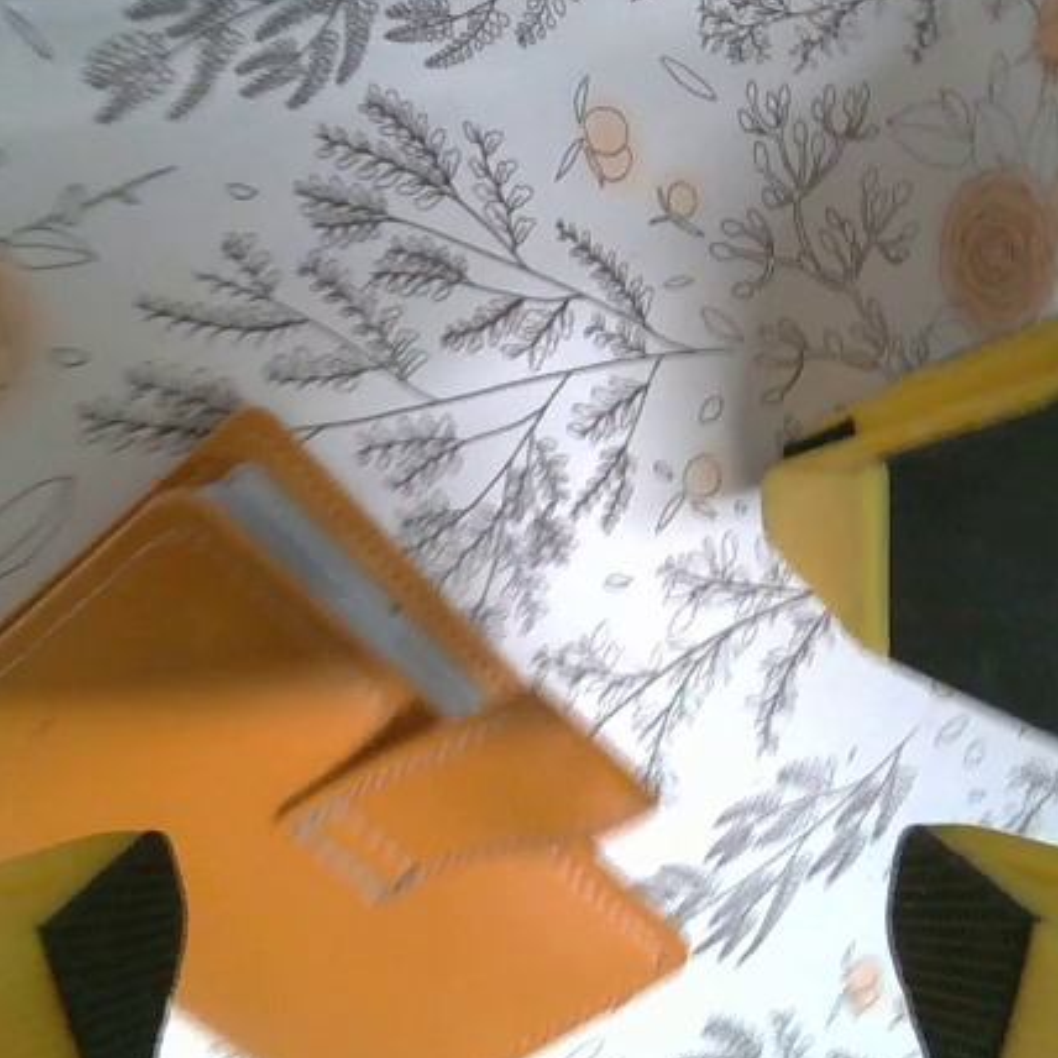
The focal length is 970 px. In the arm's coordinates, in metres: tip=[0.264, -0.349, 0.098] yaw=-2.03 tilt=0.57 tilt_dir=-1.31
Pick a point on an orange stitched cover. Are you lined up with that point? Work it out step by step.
Orange stitched cover: pixel (327, 863)
Where the gripper would land: (367, 721)
Gap right in the image ≈ -0.005 m
Gap up in the image ≈ -0.023 m
Image right, in the arm's axes = (cos(yaw), sin(yaw)) = (cos(-2.03), sin(-2.03)) = (-0.443, -0.896)
Image up, in the arm's axes = (-sin(yaw), cos(yaw)) = (0.896, -0.443)
Move = gap right × image right + gap up × image up = -0.005 × (-0.443, -0.896) + (-0.023) × (0.896, -0.443) = (-0.018, 0.015) m
New position = tip + move = (0.264, -0.349) + (-0.018, 0.015) = (0.246, -0.334) m
Distance to move = √((-0.018)² + 0.015²) = 0.023 m
Lined up (within 0.02 m)? 0.023 ≥ 0.02, so no
